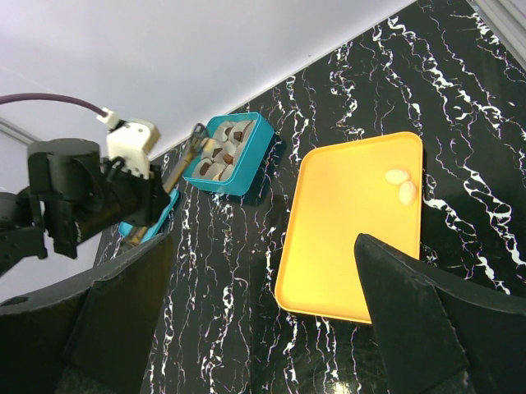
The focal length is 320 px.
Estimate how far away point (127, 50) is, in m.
0.767
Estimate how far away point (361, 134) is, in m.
0.595
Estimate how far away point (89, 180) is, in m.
0.358
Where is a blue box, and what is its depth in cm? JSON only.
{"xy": [238, 184], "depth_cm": 68.4}
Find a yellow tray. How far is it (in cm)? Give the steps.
Location: (346, 199)
Edge pixels: (340, 318), (368, 138)
Size in the image = √((368 − 340)² + (318 − 138)²) = 182 px
Real size ≈ 30.7 cm
Depth = focal length × real size / size in the image = 320 × 30.7 / 182 = 54.0 cm
